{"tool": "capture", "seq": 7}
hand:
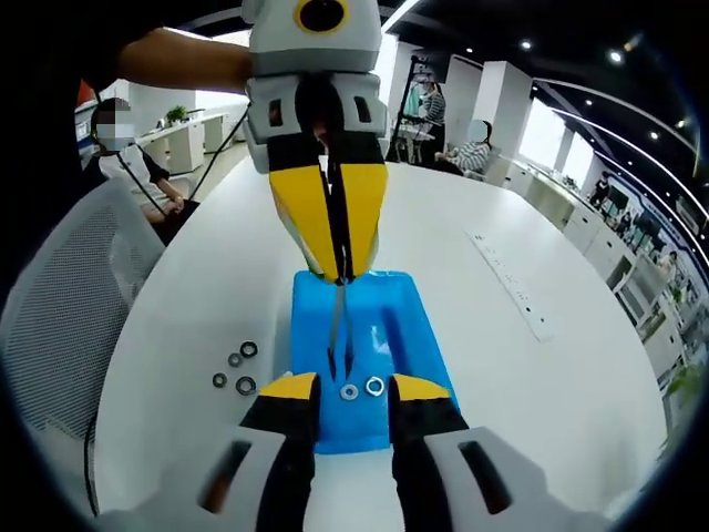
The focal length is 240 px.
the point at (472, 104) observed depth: 315 centimeters
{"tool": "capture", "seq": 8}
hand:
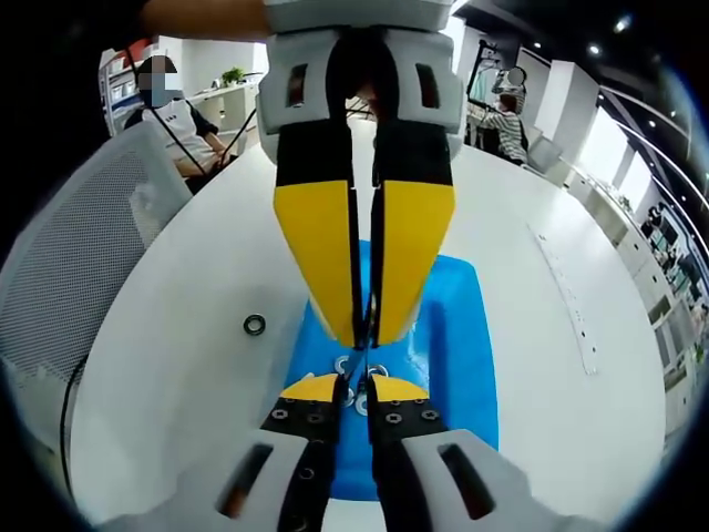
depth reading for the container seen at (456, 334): 17 centimeters
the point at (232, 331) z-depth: 17 centimeters
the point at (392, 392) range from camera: 9 centimeters
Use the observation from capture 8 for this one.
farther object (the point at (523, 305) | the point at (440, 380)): The point at (523, 305)
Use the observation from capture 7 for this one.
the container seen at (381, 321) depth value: 26 centimeters
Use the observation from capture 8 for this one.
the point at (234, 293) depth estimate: 19 centimeters
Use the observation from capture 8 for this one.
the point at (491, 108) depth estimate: 124 centimeters
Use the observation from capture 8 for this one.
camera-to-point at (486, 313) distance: 21 centimeters
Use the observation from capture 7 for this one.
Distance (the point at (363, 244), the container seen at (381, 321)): 18 centimeters
